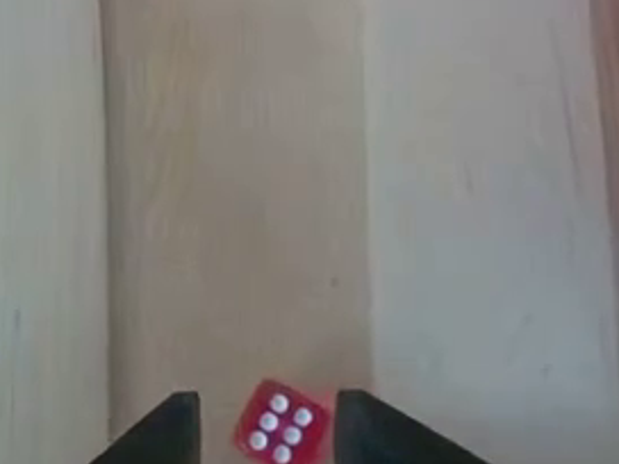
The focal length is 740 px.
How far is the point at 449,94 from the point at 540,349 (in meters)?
0.05

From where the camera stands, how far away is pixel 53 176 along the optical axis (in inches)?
5.76

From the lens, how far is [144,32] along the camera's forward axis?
154 millimetres

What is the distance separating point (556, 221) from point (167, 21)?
8.7 centimetres

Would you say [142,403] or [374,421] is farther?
[142,403]

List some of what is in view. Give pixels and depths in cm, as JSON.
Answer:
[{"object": "tiny red die", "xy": [281, 426], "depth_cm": 12.6}]

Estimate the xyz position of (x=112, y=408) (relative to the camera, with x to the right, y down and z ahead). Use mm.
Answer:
(-38, 34, 135)

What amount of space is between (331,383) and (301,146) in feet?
0.15

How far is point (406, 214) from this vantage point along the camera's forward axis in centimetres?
14.6

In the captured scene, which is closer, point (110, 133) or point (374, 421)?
point (374, 421)

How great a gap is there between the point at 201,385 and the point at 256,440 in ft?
0.06

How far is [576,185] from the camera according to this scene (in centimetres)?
14.8

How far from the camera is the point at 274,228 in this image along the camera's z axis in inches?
5.69

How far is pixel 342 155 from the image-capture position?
148 mm

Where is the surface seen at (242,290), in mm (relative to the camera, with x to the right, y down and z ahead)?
(-13, 11, 141)

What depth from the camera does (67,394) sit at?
13.6 cm

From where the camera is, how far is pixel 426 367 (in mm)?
139
